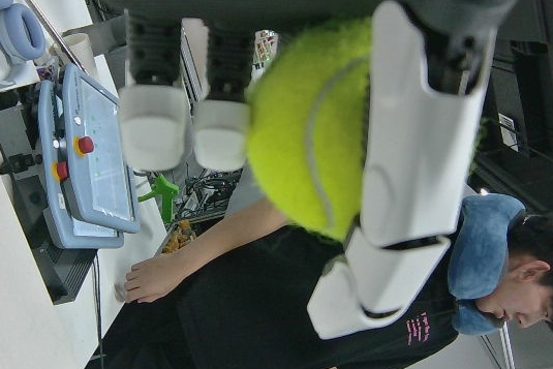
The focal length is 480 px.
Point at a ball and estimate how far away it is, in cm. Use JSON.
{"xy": [310, 99], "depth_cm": 11.2}
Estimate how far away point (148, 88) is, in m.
0.129
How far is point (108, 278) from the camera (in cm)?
104.5
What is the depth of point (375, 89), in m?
0.085
